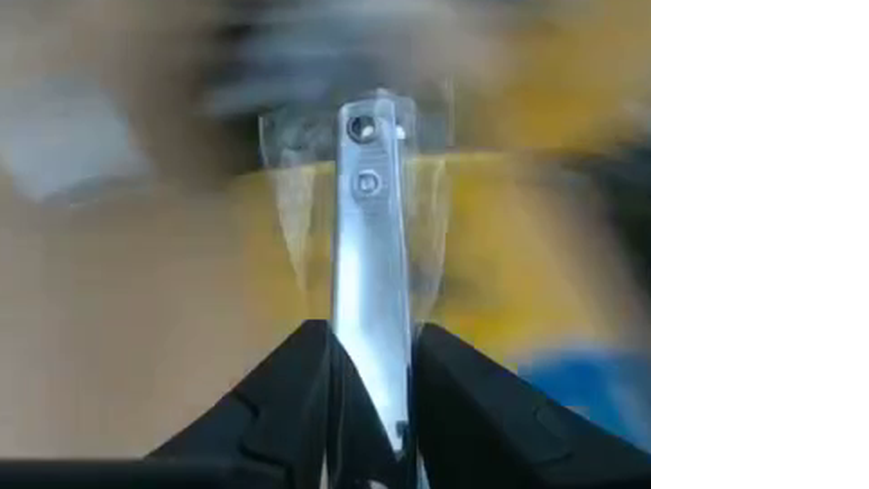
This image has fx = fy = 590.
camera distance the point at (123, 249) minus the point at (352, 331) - 17 cm
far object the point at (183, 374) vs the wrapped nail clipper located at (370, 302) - The point at (183, 374)
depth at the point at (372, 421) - 9 cm
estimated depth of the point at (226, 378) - 26 cm
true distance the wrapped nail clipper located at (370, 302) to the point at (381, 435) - 2 cm
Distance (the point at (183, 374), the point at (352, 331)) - 17 cm
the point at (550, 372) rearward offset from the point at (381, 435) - 21 cm
